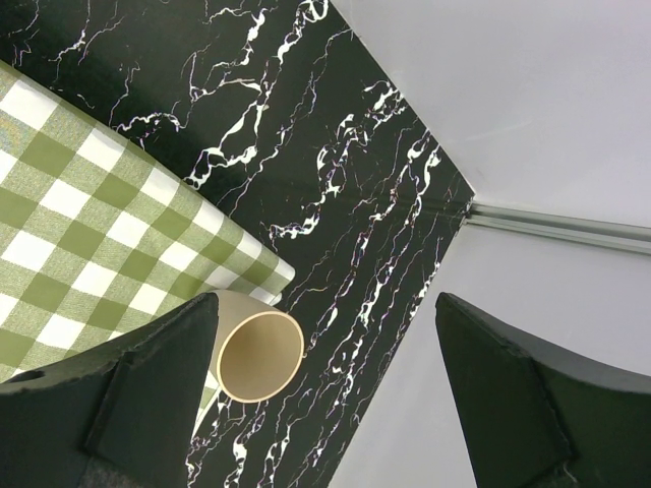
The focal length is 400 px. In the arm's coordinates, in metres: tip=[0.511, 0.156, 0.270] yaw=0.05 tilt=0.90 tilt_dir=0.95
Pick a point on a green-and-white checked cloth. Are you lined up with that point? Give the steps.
Green-and-white checked cloth: pixel (109, 243)
Going straight down, the gripper lands at: (153, 226)
Error right in the picture: about -0.035 m
Error up in the picture: about -0.011 m
Picture right, in the arm's axes = (cos(yaw), sin(yaw)) = (cos(0.05), sin(0.05)) = (0.999, 0.050)
Picture up, in the arm's axes = (-sin(yaw), cos(yaw)) = (-0.050, 0.999)
Move = error right * picture right + error up * picture up = -0.035 * (0.999, 0.050) + (-0.011) * (-0.050, 0.999) = (-0.034, -0.013) m
Target = tip + move = (0.511, 0.156) + (-0.034, -0.013) = (0.477, 0.143) m
Length of the move = sqrt((-0.034)^2 + (-0.013)^2) = 0.036 m
Lined up (within 0.02 m)? 0.036 >= 0.02, so no
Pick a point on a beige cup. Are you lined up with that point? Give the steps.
Beige cup: pixel (256, 360)
Going straight down, the gripper lands at: (153, 226)
Error right in the picture: about 0.064 m
Error up in the picture: about -0.124 m
Picture right, in the arm's axes = (cos(yaw), sin(yaw)) = (cos(0.05), sin(0.05)) = (0.999, 0.050)
Picture up, in the arm's axes = (-sin(yaw), cos(yaw)) = (-0.050, 0.999)
Move = error right * picture right + error up * picture up = 0.064 * (0.999, 0.050) + (-0.124) * (-0.050, 0.999) = (0.070, -0.121) m
Target = tip + move = (0.511, 0.156) + (0.070, -0.121) = (0.581, 0.035) m
Length of the move = sqrt(0.070^2 + (-0.121)^2) = 0.140 m
Lined up (within 0.02 m)? 0.140 >= 0.02, so no
